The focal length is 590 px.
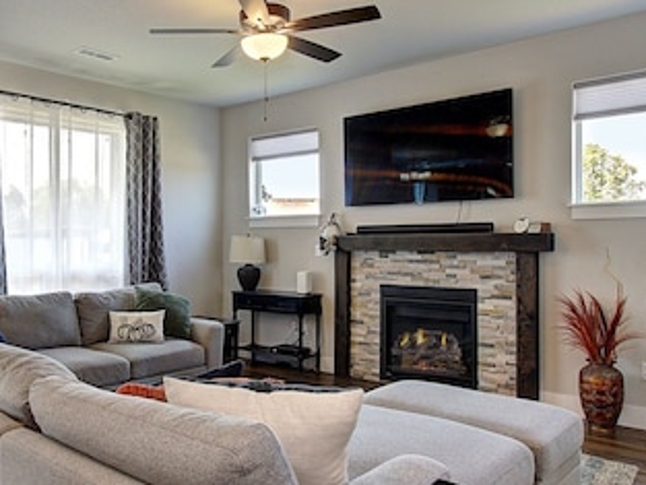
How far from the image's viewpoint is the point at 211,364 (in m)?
4.67

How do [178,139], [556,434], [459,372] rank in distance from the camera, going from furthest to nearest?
1. [178,139]
2. [459,372]
3. [556,434]

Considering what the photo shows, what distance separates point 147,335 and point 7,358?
8.78 ft

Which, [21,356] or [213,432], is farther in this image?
[21,356]

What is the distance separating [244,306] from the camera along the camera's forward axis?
5.84 m

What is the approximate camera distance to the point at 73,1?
342 cm

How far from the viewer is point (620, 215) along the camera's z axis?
4466 millimetres

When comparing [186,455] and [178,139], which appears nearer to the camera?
[186,455]

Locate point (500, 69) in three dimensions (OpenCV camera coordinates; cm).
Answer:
(130, -133, 492)

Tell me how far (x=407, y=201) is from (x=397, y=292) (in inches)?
31.2

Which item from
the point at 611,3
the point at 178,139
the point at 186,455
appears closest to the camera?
the point at 186,455

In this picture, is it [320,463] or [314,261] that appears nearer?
[320,463]

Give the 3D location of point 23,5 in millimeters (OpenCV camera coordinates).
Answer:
(-1876, -1485, 3422)

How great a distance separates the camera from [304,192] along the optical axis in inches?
237

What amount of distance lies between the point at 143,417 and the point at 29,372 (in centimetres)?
60

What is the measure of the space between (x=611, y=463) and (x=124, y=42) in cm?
414

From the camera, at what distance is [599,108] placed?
4602 mm

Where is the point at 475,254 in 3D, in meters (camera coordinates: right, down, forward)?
(1.14, 0.11, 4.95)

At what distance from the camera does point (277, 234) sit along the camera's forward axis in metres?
6.12

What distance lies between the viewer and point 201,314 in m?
6.31

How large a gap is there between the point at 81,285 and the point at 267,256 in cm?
195

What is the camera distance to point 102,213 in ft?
16.9

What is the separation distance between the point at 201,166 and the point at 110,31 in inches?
94.5
